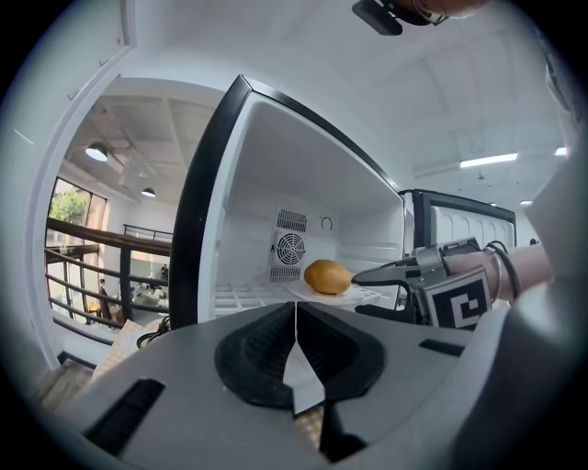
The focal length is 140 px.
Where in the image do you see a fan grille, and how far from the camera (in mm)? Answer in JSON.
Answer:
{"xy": [290, 247], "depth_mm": 358}

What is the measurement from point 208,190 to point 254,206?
0.741 feet

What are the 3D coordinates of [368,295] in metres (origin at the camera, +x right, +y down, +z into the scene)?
(0.172, 0.140, 0.291)

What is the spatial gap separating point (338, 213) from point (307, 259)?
185 mm

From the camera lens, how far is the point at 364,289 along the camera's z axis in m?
0.33

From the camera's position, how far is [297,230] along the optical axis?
36.9 cm

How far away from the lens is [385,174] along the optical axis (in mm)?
232

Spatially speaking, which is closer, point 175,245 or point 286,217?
point 175,245

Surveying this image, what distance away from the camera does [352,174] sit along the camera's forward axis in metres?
0.22

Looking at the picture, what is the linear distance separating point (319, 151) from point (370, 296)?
1.027ft

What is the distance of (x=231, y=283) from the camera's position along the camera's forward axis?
0.29 metres

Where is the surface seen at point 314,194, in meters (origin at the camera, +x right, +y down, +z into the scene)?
(0.046, -0.101, 0.325)

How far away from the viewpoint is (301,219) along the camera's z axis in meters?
0.38

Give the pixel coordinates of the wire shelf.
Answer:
(247,296)

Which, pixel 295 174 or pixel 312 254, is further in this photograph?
pixel 312 254

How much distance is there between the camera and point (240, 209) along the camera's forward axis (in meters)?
0.29

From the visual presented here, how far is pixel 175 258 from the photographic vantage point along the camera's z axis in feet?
0.25

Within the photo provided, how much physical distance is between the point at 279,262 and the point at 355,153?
11.16 inches

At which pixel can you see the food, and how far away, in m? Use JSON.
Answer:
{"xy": [328, 276], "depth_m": 0.241}

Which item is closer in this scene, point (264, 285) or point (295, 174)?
point (295, 174)
